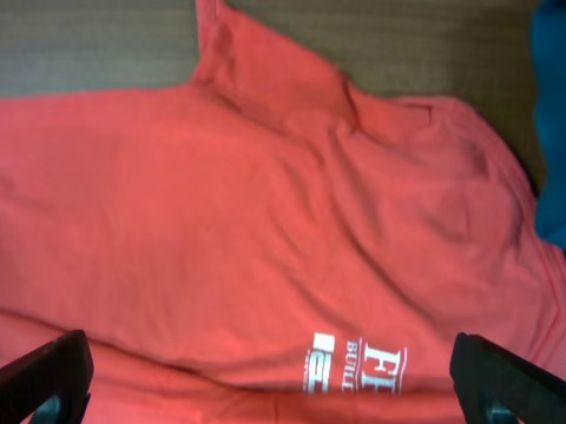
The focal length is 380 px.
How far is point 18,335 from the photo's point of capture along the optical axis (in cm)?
30.9

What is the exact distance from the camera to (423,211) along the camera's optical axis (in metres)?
0.266

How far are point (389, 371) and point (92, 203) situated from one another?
0.260 m

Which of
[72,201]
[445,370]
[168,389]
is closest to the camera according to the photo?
[445,370]

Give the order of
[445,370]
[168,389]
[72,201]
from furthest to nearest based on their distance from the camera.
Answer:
[72,201]
[168,389]
[445,370]

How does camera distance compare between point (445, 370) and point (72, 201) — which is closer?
point (445, 370)

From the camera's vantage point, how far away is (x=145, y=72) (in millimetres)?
312

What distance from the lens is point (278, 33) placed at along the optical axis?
0.295m

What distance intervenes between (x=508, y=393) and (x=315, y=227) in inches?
8.11

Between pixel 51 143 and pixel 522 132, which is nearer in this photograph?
pixel 522 132

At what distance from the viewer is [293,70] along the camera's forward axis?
0.954 ft

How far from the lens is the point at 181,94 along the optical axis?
0.305m

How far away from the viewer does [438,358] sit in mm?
256

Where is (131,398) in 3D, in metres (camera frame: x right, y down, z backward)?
(-0.115, 0.142, -0.288)

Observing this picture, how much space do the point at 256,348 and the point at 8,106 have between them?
298 mm

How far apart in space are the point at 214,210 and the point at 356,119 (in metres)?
0.126

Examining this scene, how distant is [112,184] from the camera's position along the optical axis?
0.308m

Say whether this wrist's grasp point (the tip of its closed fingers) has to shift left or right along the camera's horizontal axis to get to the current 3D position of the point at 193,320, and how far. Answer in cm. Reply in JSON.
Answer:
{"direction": "left", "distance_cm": 6.6}

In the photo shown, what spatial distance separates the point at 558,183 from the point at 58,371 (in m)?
0.228

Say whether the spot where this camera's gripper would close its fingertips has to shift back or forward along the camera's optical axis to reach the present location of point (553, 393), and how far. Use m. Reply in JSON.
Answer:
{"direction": "back", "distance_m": 0.031}

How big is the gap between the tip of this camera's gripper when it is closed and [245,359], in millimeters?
198

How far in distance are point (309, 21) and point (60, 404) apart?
0.951ft

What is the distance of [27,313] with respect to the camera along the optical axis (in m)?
0.310

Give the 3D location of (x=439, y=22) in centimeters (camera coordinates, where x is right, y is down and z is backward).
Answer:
(11.3, -13.7, -27.5)

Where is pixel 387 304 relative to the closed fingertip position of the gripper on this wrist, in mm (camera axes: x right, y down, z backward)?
(73, 29, -170)

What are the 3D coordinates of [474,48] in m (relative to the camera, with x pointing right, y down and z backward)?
(0.136, -0.116, -0.270)
